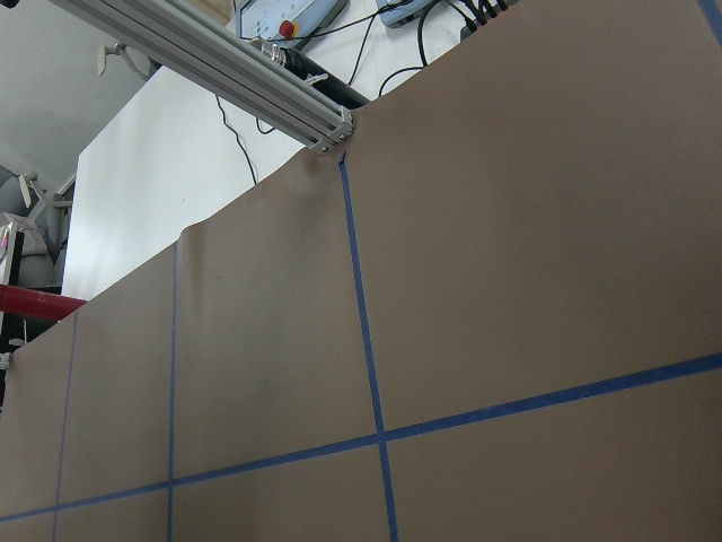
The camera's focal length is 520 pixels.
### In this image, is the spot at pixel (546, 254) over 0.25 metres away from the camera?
Yes

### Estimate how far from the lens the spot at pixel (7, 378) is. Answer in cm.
134.1 centimetres or so.

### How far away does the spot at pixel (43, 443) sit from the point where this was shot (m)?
I'd say 1.095 metres.

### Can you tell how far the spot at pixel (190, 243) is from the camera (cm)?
Close to 87.1 centimetres.

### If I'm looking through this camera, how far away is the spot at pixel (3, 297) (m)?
Its depth is about 1.225 metres.

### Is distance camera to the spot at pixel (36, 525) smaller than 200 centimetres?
Yes

